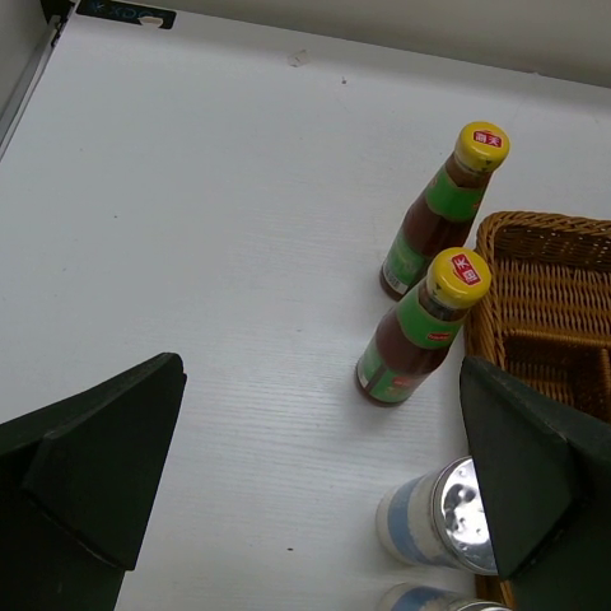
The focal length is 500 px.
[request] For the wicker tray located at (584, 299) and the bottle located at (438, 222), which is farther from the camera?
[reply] The wicker tray lies farther out.
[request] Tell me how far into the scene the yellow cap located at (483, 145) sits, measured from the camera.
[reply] The camera is 0.312 m from the yellow cap located at (483, 145).
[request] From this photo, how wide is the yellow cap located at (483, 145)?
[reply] Just about 0.031 m.
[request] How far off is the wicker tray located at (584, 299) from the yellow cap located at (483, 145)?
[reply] About 0.257 m.
